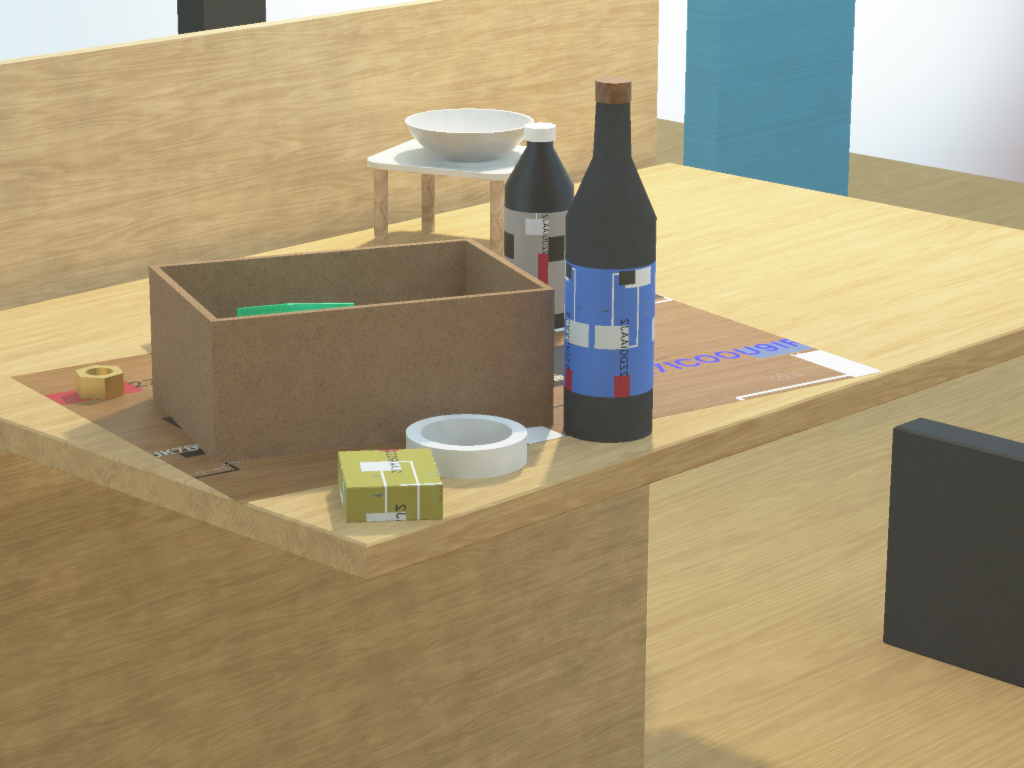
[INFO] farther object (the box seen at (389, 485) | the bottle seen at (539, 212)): the bottle
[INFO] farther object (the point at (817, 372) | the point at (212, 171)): the point at (212, 171)
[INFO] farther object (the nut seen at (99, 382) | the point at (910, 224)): the point at (910, 224)
